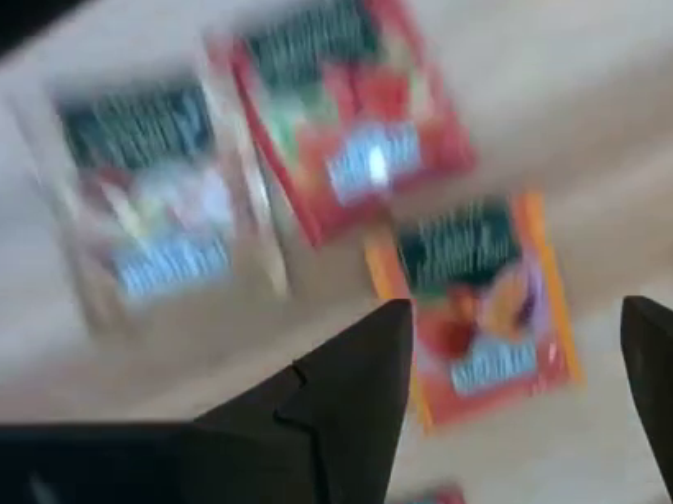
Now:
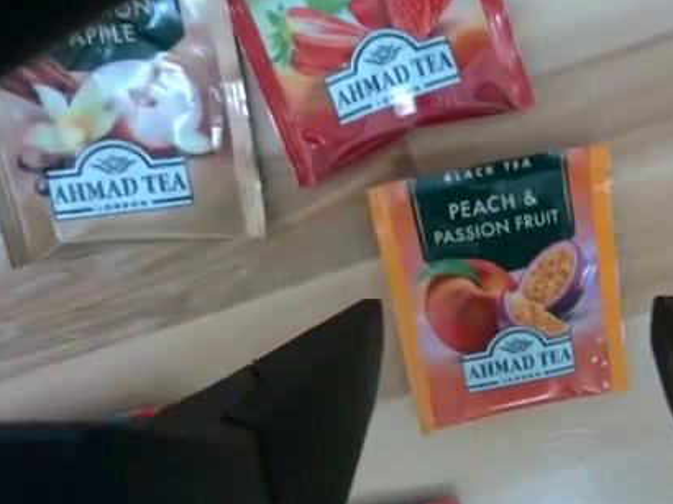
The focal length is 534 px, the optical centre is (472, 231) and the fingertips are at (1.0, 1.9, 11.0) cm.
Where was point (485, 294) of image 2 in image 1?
[461, 313]
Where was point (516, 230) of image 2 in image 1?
[478, 260]
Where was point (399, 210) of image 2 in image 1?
[388, 254]
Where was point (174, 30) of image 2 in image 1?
[205, 139]
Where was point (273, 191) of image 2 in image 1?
[291, 255]
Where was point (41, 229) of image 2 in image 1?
[113, 305]
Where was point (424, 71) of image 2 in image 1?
[394, 148]
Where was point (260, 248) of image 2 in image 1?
[285, 301]
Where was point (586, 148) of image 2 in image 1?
[523, 193]
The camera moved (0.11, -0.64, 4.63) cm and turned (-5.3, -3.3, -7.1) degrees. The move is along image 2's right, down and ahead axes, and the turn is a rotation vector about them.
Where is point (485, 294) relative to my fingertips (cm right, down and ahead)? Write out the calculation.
Same point in image 1: (461, 313)
Lens distortion: small
Corrected for the turn = (461, 313) rotated by (5.3, 3.3, 7.1) degrees = (485, 263)
Shift in y = 263 - 294 = -31 px
Pixels from centre = 263 - 231 = 32 px
Depth = (focal length * move down - pixels from centre * move ahead) / shift = (534 * (-0.64) - 32 * 4.63) / (-31) = (-341.76 - 148.16) / (-31) = -489.92 / (-31) = 15.8 cm
Right of the camera = (x - centre x) * depth / focal length = (485 - 472) * 15.8 / 534 = 0.4 cm
Down from the camera = (y - centre y) * depth / focal length = (294 - 231) * 15.8 / 534 = 1.9 cm
Offset = (right, down, depth) - fingertips = (0.4, 1.9, 15.8) - (1.0, 1.9, 11.0) = (-0.6, 0.0, 4.8) cm
Between the fingers? no
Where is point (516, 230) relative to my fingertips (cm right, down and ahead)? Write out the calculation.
Same point in image 1: (478, 260)
Lens distortion: small
Corrected for the turn = (478, 260) rotated by (5.3, 3.3, 7.1) degrees = (508, 213)
Shift in y = 213 - 230 = -17 px
Pixels from centre = 213 - 231 = -18 px
Depth = (focal length * move down - pixels from centre * move ahead) / shift = (534 * (-0.64) - (-18) * 4.63) / (-17) = (-341.76 - (-83.34)) / (-17) = -258.42 / (-17) = 15.2 cm
Right of the camera = (x - centre x) * depth / focal length = (516 - 472) * 15.2 / 534 = 1.3 cm
Down from the camera = (y - centre y) * depth / focal length = (230 - 231) * 15.2 / 534 = 0.0 cm
Offset = (right, down, depth) - fingertips = (1.3, 0.0, 15.2) - (1.0, 1.9, 11.0) = (0.3, -1.9, 4.2) cm
Between the fingers? no
